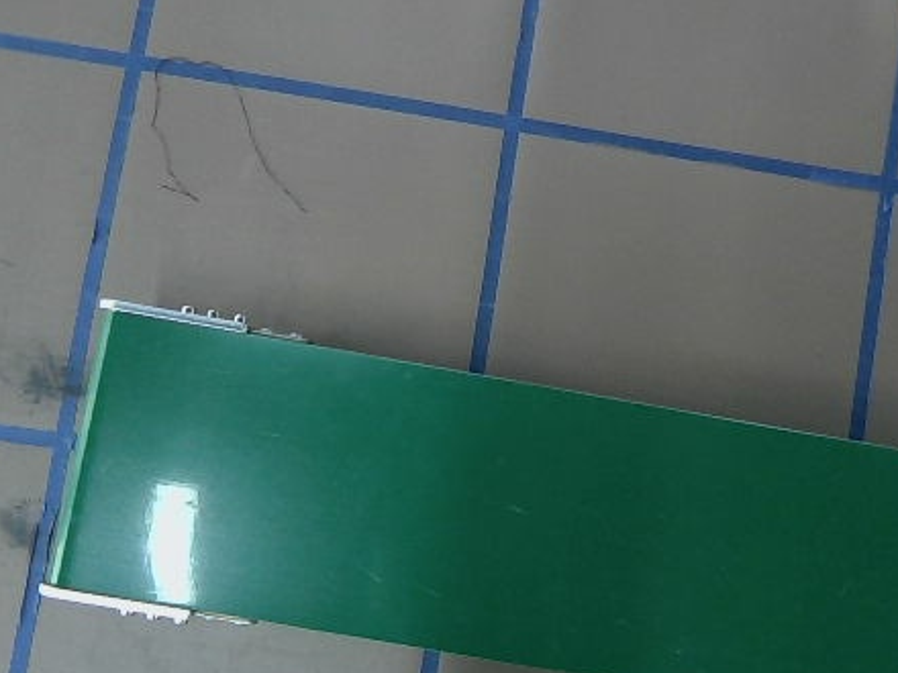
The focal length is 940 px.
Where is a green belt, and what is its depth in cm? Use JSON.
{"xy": [558, 537], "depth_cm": 50.8}
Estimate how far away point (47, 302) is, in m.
0.578
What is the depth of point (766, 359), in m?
0.592
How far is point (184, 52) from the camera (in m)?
0.595
